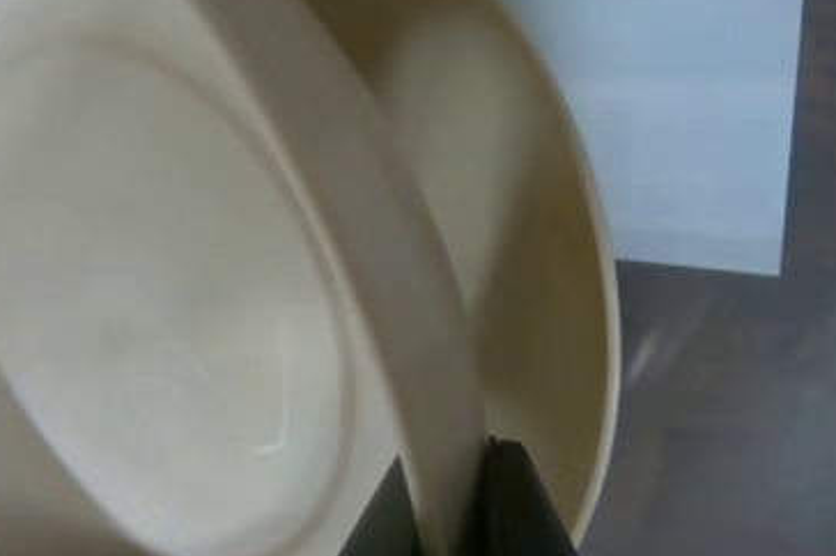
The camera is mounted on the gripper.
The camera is 6.8 inches above the work surface.
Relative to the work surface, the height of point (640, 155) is 0.0 inches.
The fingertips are 3.8 inches off the work surface.
